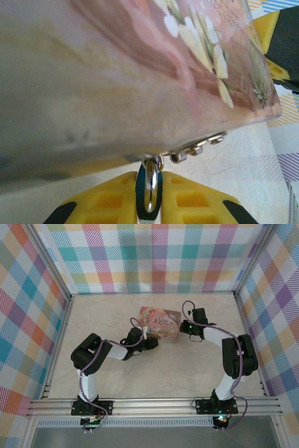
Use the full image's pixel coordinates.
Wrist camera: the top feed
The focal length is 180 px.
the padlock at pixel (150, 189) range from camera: 0.066 m
